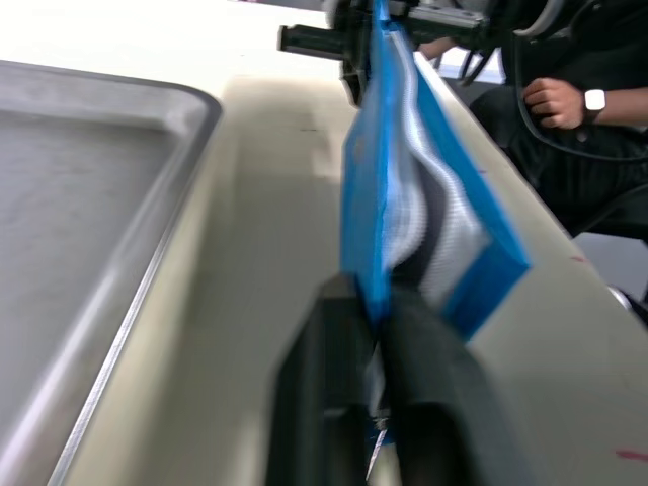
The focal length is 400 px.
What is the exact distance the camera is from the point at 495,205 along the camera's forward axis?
3.54 inches

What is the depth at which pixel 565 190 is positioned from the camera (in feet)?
2.92

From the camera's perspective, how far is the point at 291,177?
0.815 ft

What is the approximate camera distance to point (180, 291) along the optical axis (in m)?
0.17

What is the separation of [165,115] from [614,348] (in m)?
0.30

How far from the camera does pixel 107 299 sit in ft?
0.53

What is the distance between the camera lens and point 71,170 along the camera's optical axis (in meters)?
0.23

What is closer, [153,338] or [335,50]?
[153,338]

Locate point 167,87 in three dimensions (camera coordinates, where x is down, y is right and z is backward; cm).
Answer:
(-10.5, -10.7, -26.9)

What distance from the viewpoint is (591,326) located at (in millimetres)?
185

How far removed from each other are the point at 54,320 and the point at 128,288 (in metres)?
0.03

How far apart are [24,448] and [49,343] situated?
39mm

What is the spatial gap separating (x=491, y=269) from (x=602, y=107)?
99.0 centimetres

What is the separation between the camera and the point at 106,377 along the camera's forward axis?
0.13 m

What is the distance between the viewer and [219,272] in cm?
18.0

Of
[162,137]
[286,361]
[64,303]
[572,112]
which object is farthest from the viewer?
[572,112]

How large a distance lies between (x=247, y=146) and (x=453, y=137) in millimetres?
190

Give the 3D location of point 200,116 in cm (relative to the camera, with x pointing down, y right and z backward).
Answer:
(-8.4, -8.3, -26.7)

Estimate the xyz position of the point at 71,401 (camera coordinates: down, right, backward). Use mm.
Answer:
(52, -82, -127)

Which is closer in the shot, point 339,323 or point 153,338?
point 339,323

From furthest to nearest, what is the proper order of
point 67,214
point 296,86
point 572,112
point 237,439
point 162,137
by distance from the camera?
point 572,112 > point 296,86 > point 162,137 > point 67,214 > point 237,439

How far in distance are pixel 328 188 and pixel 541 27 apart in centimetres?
20.3

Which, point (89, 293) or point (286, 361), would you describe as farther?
point (89, 293)
